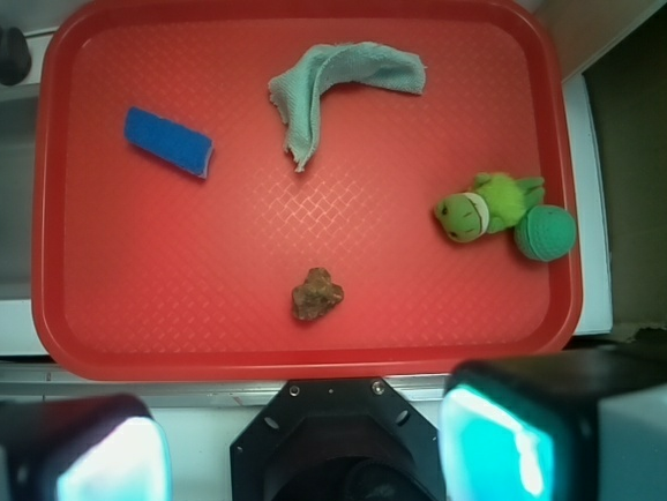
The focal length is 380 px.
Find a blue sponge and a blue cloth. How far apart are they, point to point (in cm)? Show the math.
Blue sponge: pixel (167, 141), depth ≈ 26.6 cm
Blue cloth: pixel (332, 80), depth ≈ 26.9 cm
Gap across the image ≈ 12.6 cm
Depth gap = 26.9 - 26.6 = 0.3 cm
Total distance = sqrt(gap across the image^2 + depth gap^2) = sqrt(12.6^2 + 0.3^2) = 12.6 cm
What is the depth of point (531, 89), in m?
0.290
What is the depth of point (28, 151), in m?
0.277
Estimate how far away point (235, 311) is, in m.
0.273
